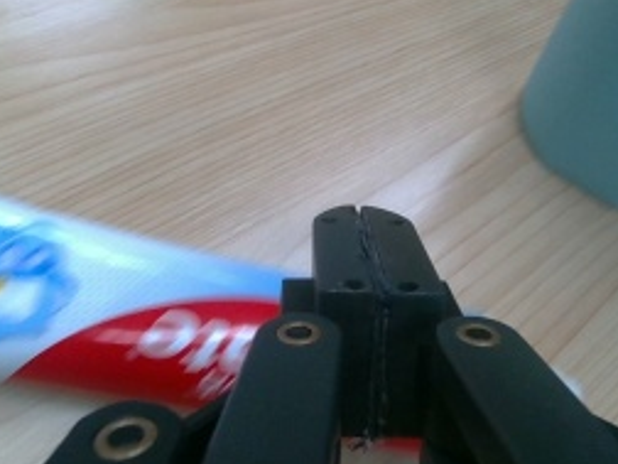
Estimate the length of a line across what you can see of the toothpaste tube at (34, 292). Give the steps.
True size ≈ 4.3 cm
Edges: (24, 380), (45, 212)
Size in pixels = √((45 - 24)² + (380 - 212)²) = 169 px
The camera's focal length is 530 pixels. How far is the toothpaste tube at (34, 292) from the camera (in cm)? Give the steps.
Distance from the camera = focal length · true size / size in pixels = 530 · 4.3 / 169 = 13.5 cm
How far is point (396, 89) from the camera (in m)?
0.200
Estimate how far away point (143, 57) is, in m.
0.189
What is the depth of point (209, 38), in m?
0.197
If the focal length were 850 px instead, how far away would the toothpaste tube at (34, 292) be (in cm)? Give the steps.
Distance from the camera = focal length · true size / size in pixels = 850 · 4.3 / 169 = 21.6 cm
